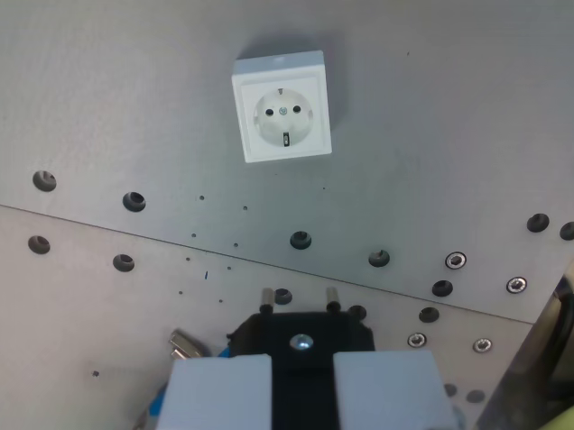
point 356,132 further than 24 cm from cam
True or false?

True.

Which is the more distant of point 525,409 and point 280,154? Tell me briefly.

I think point 525,409.

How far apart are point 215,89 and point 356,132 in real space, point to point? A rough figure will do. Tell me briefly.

My estimate is 11 cm.

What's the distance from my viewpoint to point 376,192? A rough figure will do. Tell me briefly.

The camera is 44 cm from point 376,192.

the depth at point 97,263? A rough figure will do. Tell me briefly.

It's about 47 cm away.

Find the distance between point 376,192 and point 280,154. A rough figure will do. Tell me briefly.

About 11 cm apart.

